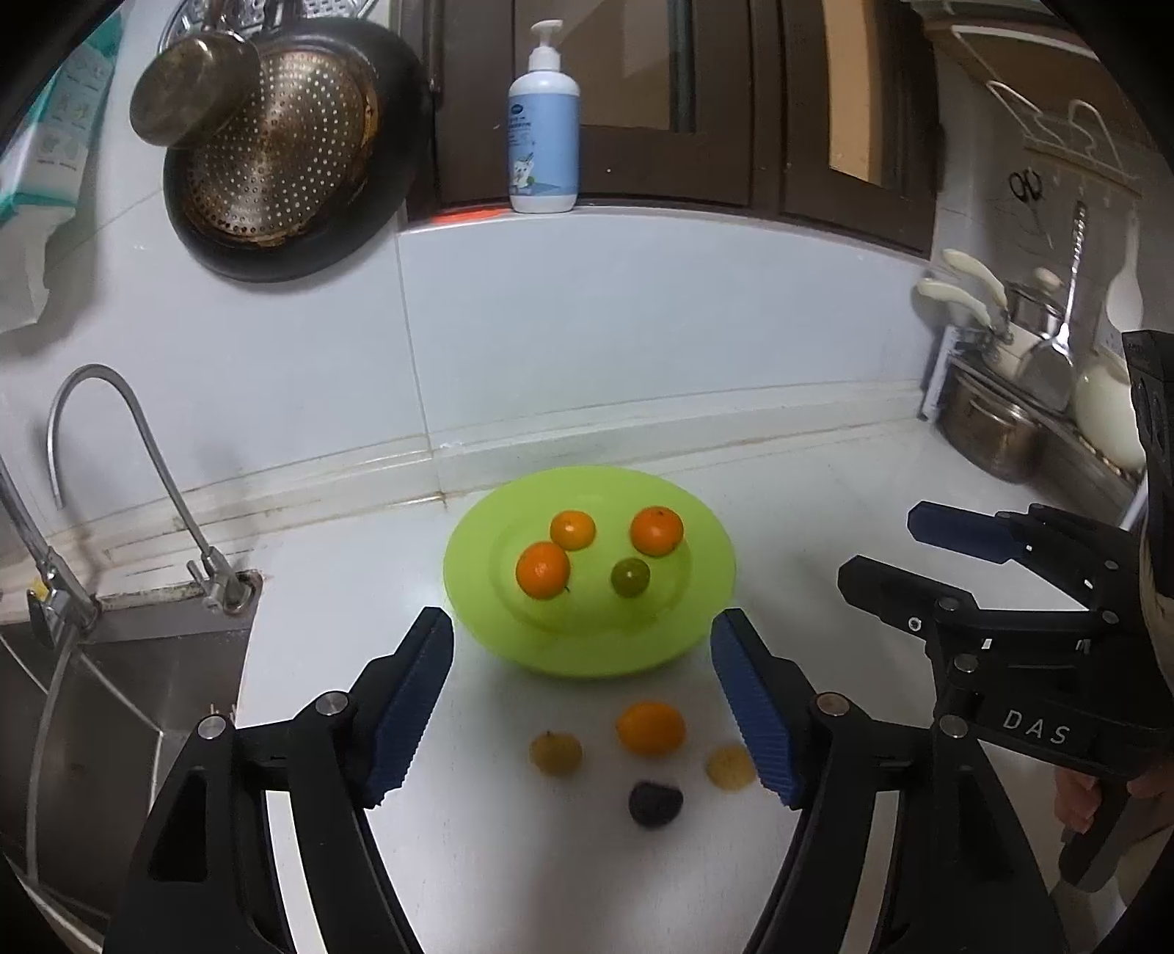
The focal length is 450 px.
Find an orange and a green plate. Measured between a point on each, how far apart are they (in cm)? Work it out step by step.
Orange: pixel (654, 531), depth ≈ 33.2 cm
Green plate: pixel (588, 630), depth ≈ 29.1 cm
Difference in the image plane ≈ 8.0 cm
Depth difference = 33.2 - 29.1 = 4.1 cm
Total distance = sqrt(difference in the image plane^2 + depth difference^2) = sqrt(8.0^2 + 4.1^2) = 9.0 cm
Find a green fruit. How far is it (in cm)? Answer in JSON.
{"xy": [629, 574], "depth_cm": 30.4}
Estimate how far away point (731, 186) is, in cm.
38.2
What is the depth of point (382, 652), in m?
0.28
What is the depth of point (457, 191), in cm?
32.6
